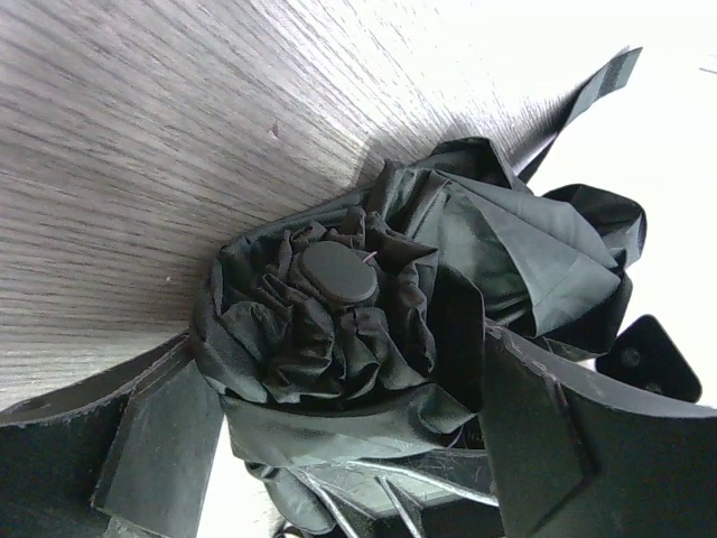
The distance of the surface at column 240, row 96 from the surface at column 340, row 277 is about 2 inches.
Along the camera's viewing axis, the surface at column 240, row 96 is 4 inches out.
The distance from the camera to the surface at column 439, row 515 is 7 inches.
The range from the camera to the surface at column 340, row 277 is 5 inches.
